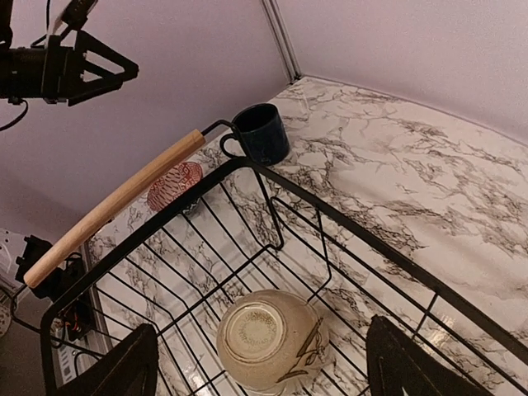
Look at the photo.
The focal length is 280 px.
Is my hand nearer to the beige bowl at [272, 337] or to the mug at [259, 132]? Return JSON.
Answer: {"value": "beige bowl"}
Give the lateral move that would center the gripper on the handle at [186, 148]. (in meters) Return JSON. Count right as positive.
Answer: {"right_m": -0.070}
Advance the TCP 0.1 meters along its approach direction: would it remain short of the handle at [186, 148]? Return JSON.
Answer: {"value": true}
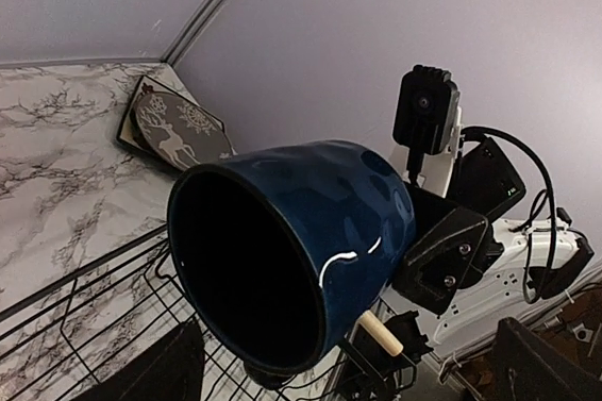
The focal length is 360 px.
Give the lateral move that would center the gripper on the dark blue mug at [290, 236]. (in meters) Return JSON. Use signs: + is right.
Answer: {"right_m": -0.017}
Advance the TCP 0.05 meters along its approach direction: would it remain short of the dark blue mug at [290, 236]? Return JSON.
Answer: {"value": false}
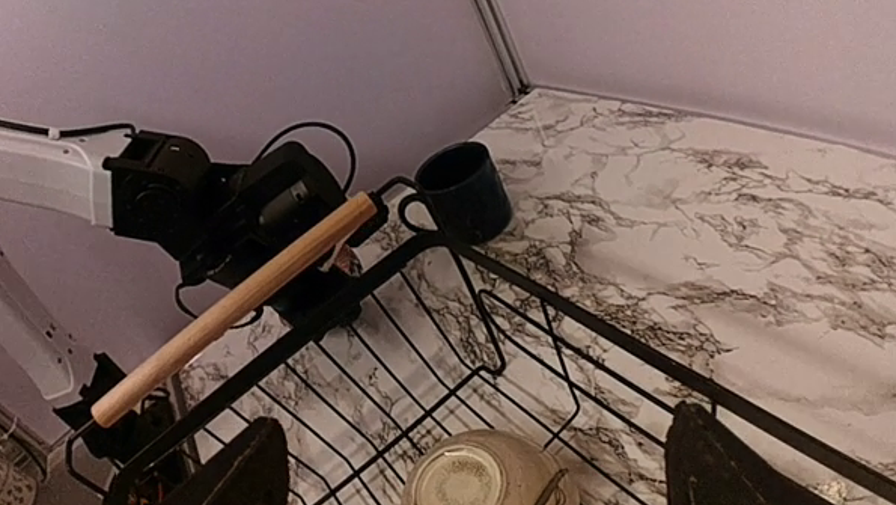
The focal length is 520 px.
Give the lateral move that would center the gripper on the handle at [348, 217]. (in meters) Return JSON. Count right as positive.
Answer: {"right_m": -0.080}
Advance the TCP 0.11 meters along its approach direction: would it remain short of the handle at [348, 217]? Return JSON.
Answer: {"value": true}
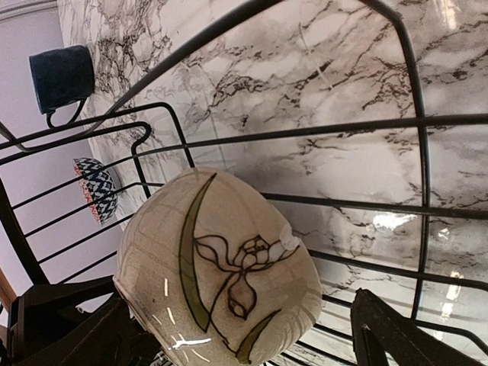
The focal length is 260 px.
Give the lateral move that would center the gripper on the dark blue mug at [63, 75]. (in meters) Return JSON. Positive means right.
Answer: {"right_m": -0.231}
Advance the TCP 0.1 meters along its approach direction: would it remain short of the dark blue mug at [63, 75]? Return JSON.
Answer: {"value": true}
